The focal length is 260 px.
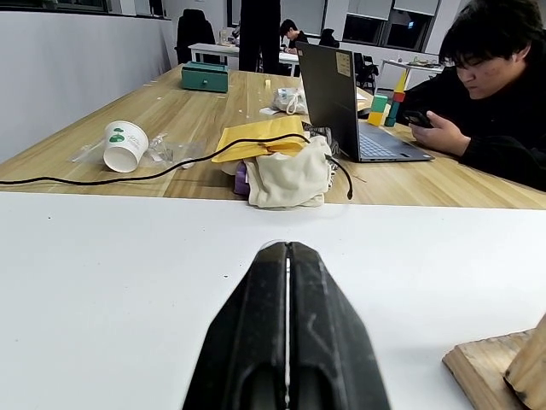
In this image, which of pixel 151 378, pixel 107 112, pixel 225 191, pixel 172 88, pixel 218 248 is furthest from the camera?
pixel 172 88

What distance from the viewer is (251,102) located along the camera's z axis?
935mm

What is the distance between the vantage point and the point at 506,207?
50.6cm

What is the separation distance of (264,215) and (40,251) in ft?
0.880

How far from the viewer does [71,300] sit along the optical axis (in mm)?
247

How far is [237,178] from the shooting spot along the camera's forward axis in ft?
1.417

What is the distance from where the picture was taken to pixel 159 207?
375 millimetres

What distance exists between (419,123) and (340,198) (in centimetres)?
52.2

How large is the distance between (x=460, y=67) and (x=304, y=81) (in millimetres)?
413

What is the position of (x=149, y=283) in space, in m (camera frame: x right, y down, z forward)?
(-0.138, 0.061, 0.271)

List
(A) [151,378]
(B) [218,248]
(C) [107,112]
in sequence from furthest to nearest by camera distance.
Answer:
1. (C) [107,112]
2. (B) [218,248]
3. (A) [151,378]

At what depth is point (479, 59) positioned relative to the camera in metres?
0.642

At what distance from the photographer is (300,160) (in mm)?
387

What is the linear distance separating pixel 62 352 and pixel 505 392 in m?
0.352

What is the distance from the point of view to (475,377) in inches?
8.14

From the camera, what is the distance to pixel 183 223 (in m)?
0.356

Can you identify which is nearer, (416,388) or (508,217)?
(416,388)

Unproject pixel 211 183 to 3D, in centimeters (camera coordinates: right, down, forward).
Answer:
(-12.4, -7.3, 45.8)

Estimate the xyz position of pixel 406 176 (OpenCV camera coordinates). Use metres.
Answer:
(0.278, -0.107, 0.573)

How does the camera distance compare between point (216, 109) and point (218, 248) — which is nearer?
point (218, 248)

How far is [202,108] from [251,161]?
0.508 metres

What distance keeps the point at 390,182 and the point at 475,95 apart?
0.465 meters

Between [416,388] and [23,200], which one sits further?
[23,200]
